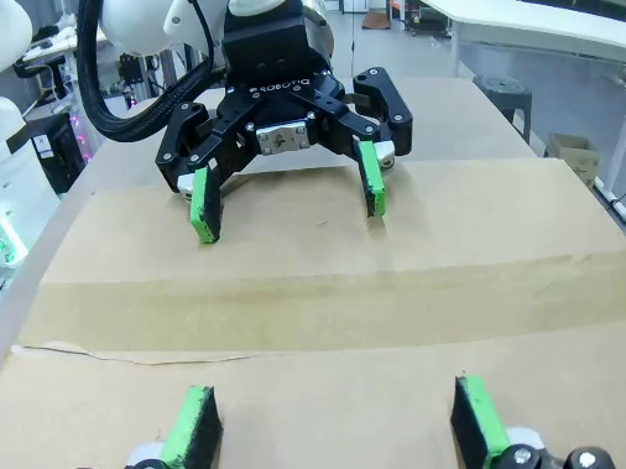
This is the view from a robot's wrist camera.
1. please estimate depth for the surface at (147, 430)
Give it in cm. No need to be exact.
approximately 14 centimetres
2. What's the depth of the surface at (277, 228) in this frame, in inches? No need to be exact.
approximately 10 inches
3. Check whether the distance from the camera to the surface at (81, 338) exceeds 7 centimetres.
yes
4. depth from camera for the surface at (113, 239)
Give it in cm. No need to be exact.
approximately 22 centimetres
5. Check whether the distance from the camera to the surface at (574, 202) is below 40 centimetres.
yes
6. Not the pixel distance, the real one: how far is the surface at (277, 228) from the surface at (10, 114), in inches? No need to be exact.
approximately 21 inches
